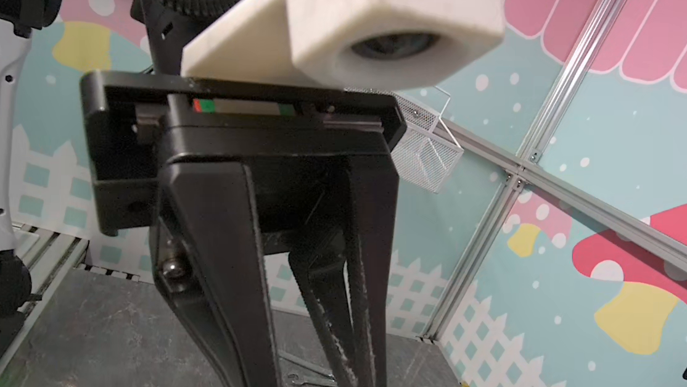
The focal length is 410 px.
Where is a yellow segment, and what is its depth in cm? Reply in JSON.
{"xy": [633, 319], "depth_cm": 63.0}
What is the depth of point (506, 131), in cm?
86.7
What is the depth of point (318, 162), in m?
0.14
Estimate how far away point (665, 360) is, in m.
0.58
